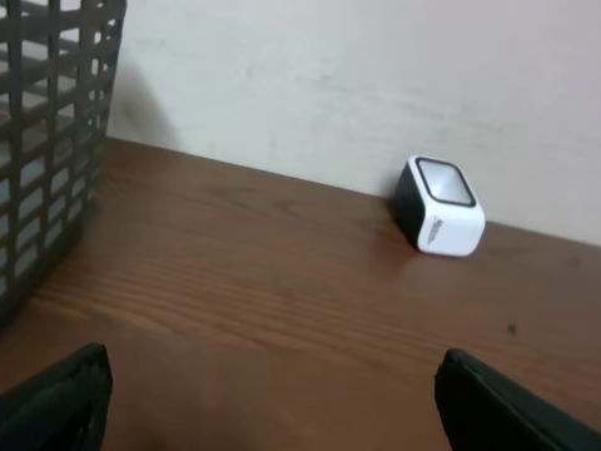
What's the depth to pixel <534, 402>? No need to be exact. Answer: 7 cm
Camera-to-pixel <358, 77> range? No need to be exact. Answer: 57 cm
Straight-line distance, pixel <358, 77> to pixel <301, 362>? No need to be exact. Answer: 41 cm
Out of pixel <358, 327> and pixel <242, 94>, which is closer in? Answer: pixel <358, 327>
